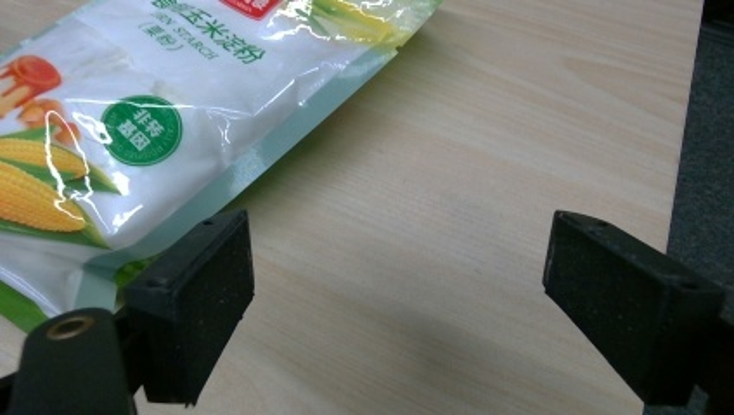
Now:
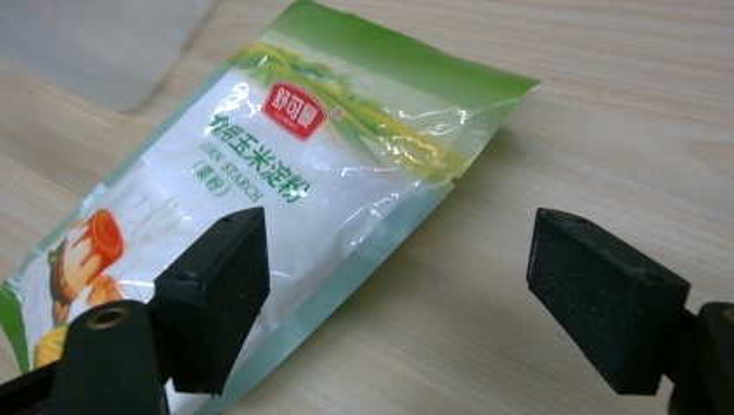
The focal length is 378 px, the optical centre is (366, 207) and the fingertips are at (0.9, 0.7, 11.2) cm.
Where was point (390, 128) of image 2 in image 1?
[342, 10]
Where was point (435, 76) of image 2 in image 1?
out of view
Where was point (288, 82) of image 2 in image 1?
out of view
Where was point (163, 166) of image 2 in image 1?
[105, 23]
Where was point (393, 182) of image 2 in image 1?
[344, 49]
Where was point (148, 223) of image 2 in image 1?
[89, 65]
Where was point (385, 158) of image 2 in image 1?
[336, 32]
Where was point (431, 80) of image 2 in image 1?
out of view
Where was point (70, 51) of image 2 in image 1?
out of view
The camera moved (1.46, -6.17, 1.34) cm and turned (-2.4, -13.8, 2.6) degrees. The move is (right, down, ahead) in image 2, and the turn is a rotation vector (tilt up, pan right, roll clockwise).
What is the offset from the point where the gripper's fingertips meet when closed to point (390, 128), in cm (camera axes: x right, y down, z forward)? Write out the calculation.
Match in image 1: (342, 10)
Lens distortion: small
Without the rotation = (342, 10) rotated by (2.4, 13.8, -2.6) degrees = (425, -14)
Disparity in y = -14 - 128 = -142 px
Pixels from centre = -14 - 207 = -221 px
Depth = (focal length · move down - pixels from centre · move ahead) / disparity = (378 · (-6.17) - (-221) · 1.34) / (-142) = (-2332.26 - (-296.14)) / (-142) = -2036.12 / (-142) = 14.3 cm
Right of the camera = (x - centre x) · depth / focal length = (390 - 366) · 14.3 / 378 = 0.9 cm
Down from the camera = (y - centre y) · depth / focal length = (128 - 207) · 14.3 / 378 = -3.0 cm
Offset = (right, down, depth) - fingertips = (0.9, -3.0, 14.3) - (0.9, 0.7, 11.2) = (0.0, -3.7, 3.1) cm
If I closed now, would that point be between the fingertips? no
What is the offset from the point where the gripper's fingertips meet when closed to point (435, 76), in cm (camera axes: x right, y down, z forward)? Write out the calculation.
Match in image 1: out of view, so can't triangulate
Estimated depth ≈ 14.3 cm
Right of the camera = (x - centre x) · depth / focal length = (435 - 366) · 14.3 / 378 = 2.6 cm
Down from the camera = (y - centre y) · depth / focal length = (76 - 207) · 14.3 / 378 = -5.0 cm
Offset = (right, down, depth) - fingertips = (2.6, -5.0, 14.3) - (0.9, 0.7, 11.2) = (1.7, -5.7, 3.1) cm
If I closed now, would that point be between the fingertips? no
